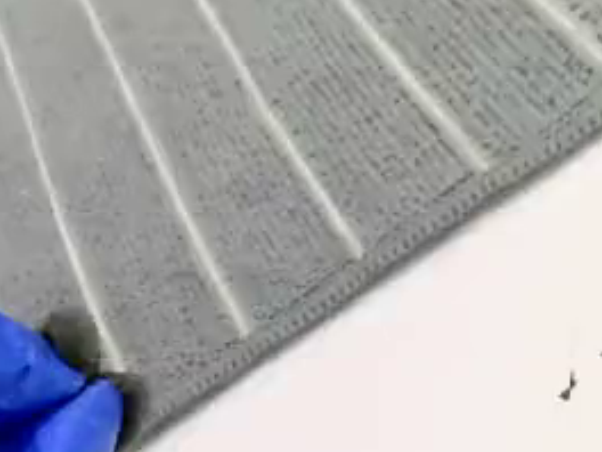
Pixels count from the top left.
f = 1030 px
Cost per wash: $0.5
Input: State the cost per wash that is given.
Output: $0.5 per wash
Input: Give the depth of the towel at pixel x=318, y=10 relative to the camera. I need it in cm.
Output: 23.5 cm
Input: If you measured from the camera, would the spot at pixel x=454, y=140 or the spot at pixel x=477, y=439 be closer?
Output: The spot at pixel x=477, y=439
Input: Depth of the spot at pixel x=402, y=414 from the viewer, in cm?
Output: 17.4 cm
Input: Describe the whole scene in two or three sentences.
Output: A grey striped cloth with a stitched edge lies across a pale, plain surface. Something bright blue, with a dark patch beside it, is at the cloth's edge in the lower left corner. A few small dark marks show on the pale area at the right.
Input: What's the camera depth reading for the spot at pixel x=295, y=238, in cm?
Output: 20.3 cm
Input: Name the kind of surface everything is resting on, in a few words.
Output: A plain white surface
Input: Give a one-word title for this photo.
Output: Cloth
